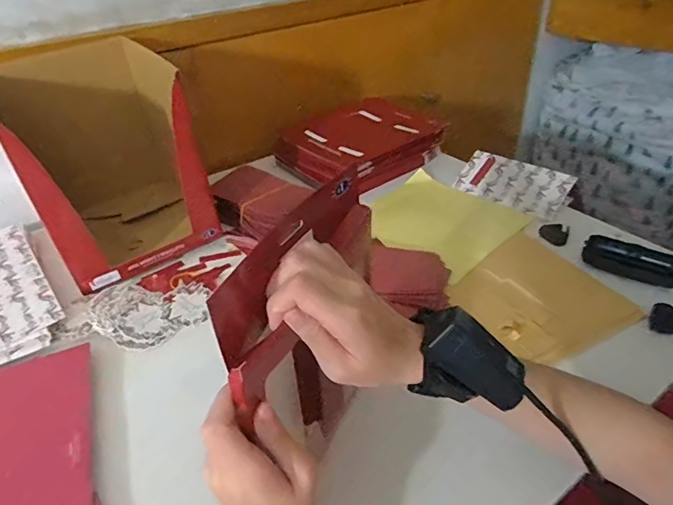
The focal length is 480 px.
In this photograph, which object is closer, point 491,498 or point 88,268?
point 491,498

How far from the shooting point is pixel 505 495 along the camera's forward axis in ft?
1.206

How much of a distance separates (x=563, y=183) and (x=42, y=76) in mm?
782

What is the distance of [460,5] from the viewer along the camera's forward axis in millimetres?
1198

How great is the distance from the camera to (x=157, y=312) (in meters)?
0.584

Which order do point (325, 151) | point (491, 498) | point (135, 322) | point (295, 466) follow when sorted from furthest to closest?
point (325, 151) → point (135, 322) → point (491, 498) → point (295, 466)

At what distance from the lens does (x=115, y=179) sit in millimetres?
766

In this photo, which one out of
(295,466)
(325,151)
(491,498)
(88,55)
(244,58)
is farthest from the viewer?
(244,58)

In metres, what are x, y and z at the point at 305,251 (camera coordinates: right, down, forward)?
(-0.020, -0.001, 0.302)

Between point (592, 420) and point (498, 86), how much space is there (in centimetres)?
133.2

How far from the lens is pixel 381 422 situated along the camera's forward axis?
0.395 metres

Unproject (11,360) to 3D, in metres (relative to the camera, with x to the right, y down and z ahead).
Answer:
(-0.359, 0.119, 0.525)

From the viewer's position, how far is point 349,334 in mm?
286

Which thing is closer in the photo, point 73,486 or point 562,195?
point 73,486

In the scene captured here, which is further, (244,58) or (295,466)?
(244,58)

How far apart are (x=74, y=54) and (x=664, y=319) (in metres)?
0.837

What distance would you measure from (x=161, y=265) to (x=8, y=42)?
36.8 cm

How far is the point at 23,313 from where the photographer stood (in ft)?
1.864

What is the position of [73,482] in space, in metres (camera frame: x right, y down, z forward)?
(-0.227, 0.199, 0.412)

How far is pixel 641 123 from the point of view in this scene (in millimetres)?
1258

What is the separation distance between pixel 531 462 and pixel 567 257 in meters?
0.356

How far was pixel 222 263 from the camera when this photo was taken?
668 mm

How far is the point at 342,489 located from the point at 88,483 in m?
0.221
